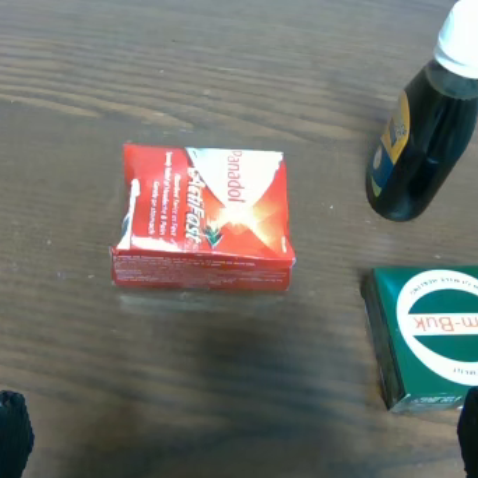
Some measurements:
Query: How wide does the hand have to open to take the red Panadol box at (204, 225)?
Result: Around 7.5 centimeters across.
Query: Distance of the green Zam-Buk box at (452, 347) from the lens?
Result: About 19.6 centimeters.
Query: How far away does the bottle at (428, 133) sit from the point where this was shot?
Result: Its depth is about 21.9 centimeters.
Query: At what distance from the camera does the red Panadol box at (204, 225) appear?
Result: About 21.3 centimeters from the camera.
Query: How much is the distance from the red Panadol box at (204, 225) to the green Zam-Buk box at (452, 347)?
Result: About 12.2 centimeters apart.
